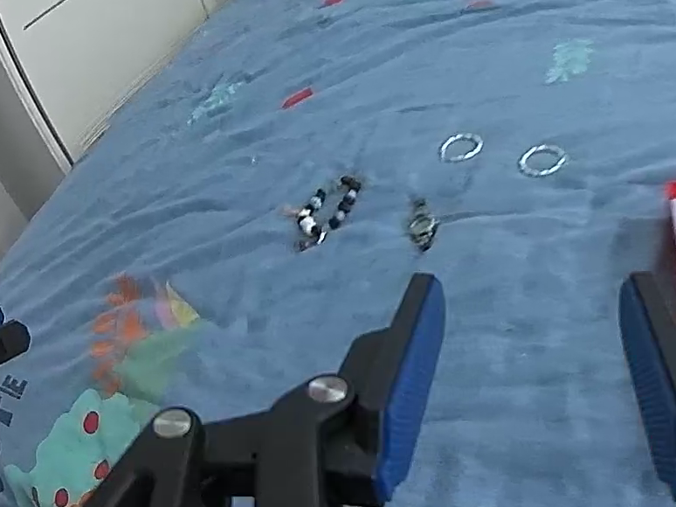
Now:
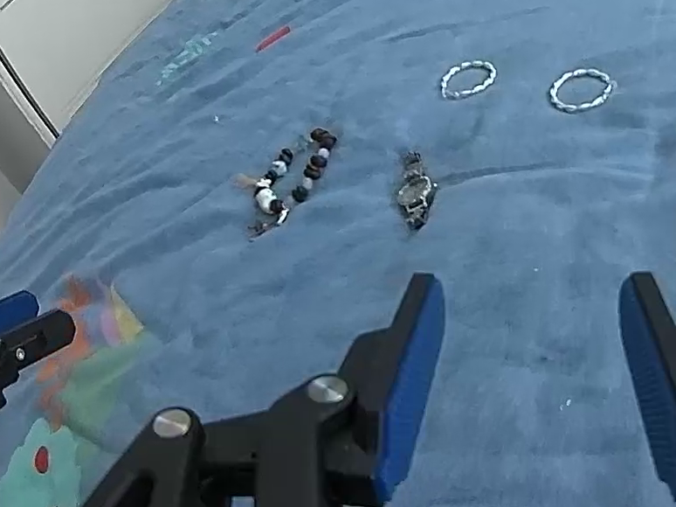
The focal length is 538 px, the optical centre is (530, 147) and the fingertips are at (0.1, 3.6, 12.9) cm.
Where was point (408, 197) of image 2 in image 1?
[417, 229]
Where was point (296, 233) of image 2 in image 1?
[332, 250]
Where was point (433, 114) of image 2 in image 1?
[435, 172]
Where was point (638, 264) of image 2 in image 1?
[570, 276]
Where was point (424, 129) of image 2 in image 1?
[428, 182]
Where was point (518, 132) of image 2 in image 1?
[496, 188]
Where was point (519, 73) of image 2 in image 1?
[498, 146]
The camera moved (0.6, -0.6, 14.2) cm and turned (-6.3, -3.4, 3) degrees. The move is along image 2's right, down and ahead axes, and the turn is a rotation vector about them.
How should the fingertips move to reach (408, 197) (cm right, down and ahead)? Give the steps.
Same point in image 1: (417, 229)
Lens distortion: small
Corrected for the turn = (417, 229) rotated by (6.3, 3.4, -3) degrees = (454, 174)
Disparity in x = 454 - 408 = 46 px
Pixels from centre = 454 - 530 = -76 px
Depth = (focal length × move right - pixels from centre × move ahead) / disparity = (538 × 0.6 - (-76) × 14.2) / 46 = (322.8 - (-1079.2)) / 46 = 1402 / 46 = 30.5 cm
Right of the camera ≈ -7.1 cm
Down from the camera ≈ 2.9 cm
Offset = (right, down, depth) - fingertips = (-7.1, 2.9, 30.5) - (0.1, 3.6, 12.9) = (-7.2, -0.7, 17.6) cm
Between the fingers? no
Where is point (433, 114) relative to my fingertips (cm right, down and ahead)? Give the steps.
Same point in image 1: (435, 172)
Lens distortion: small
Corrected for the turn = (435, 172) rotated by (6.3, 3.4, -3) degrees = (467, 117)
Disparity in x = 467 - 433 = 34 px
Pixels from centre = 467 - 530 = -63 px
Depth = (focal length × move right - pixels from centre × move ahead) / disparity = (538 × 0.6 - (-63) × 14.2) / 34 = (322.8 - (-894.6)) / 34 = 1217.4 / 34 = 35.8 cm
Right of the camera = (x - centre x) × depth / focal length = (433 - 530) × 35.8 / 538 = -6.5 cm
Down from the camera = (y - centre y) × depth / focal length = (114 - 147) × 35.8 / 538 = -2.2 cm
Offset = (right, down, depth) - fingertips = (-6.5, -2.2, 35.8) - (0.1, 3.6, 12.9) = (-6.6, -5.8, 22.9) cm
Between the fingers? no
